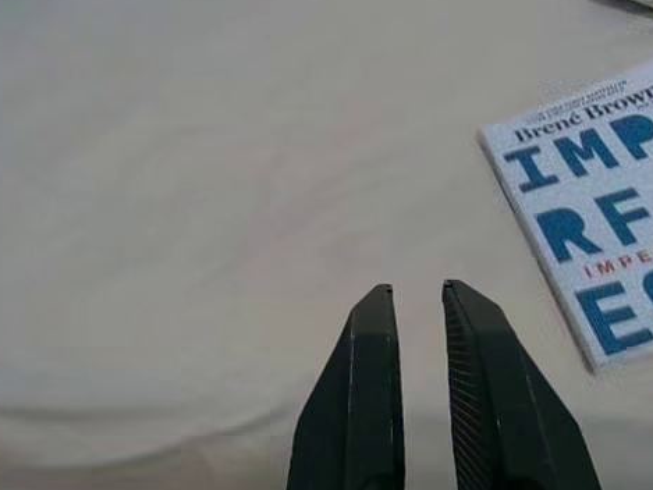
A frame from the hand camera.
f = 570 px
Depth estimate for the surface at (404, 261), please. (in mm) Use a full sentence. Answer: The surface at (404, 261) lies at roughly 328 mm from the camera.
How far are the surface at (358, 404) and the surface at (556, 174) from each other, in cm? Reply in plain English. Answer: Straight-line distance, the surface at (358, 404) to the surface at (556, 174): 32.0 cm.
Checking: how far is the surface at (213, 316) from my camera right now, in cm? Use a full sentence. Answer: The surface at (213, 316) lies at roughly 32.6 cm from the camera.
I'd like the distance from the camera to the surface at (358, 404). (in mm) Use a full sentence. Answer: The surface at (358, 404) sits 73 mm from the camera.
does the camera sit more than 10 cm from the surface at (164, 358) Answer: Yes
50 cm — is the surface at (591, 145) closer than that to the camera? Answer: Yes
